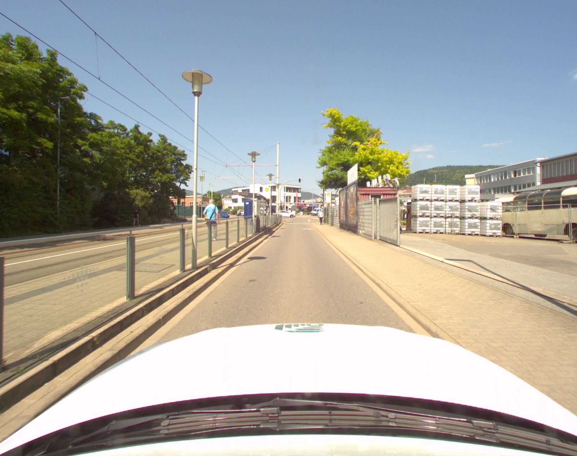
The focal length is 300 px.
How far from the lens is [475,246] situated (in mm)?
12271

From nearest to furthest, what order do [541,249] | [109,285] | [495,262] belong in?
[109,285] → [495,262] → [541,249]

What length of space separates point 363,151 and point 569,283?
2637 cm

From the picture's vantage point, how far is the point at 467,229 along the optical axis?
790 inches

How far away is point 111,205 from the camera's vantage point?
30623mm

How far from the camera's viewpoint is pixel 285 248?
12795 millimetres

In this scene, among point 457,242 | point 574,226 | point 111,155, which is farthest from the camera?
point 111,155

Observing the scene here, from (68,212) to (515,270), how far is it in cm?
2644

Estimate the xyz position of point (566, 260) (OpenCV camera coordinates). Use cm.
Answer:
(878, 100, 935)

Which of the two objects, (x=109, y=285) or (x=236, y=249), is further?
(x=236, y=249)

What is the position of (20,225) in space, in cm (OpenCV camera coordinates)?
(-1614, -21, 1849)

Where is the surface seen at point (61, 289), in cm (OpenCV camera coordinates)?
(-372, 98, 507)

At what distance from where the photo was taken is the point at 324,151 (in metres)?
36.0

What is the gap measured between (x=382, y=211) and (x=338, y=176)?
19.0 m

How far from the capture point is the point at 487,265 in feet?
26.6

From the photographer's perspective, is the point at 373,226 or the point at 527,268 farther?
the point at 373,226

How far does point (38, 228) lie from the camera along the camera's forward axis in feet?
65.1

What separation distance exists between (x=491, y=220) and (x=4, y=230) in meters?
29.3

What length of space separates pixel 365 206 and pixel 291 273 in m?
9.81

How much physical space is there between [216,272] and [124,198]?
2801 cm

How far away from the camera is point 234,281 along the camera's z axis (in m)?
6.95

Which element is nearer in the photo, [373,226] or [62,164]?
[373,226]

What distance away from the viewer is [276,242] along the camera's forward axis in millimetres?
15382
